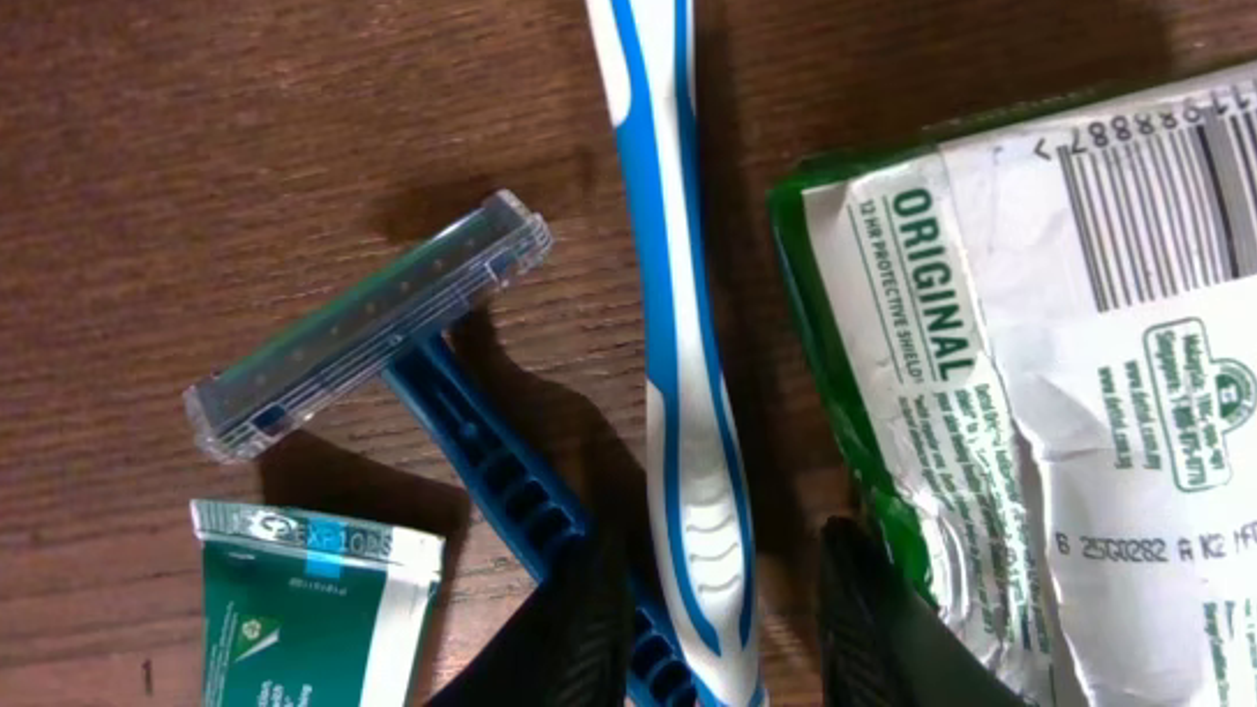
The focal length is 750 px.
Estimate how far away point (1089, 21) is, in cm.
9.0
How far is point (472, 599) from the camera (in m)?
0.11
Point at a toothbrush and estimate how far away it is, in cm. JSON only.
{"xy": [715, 560], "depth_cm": 9.3}
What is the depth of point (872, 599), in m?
0.07
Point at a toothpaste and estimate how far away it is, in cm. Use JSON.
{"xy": [320, 581], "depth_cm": 10.5}
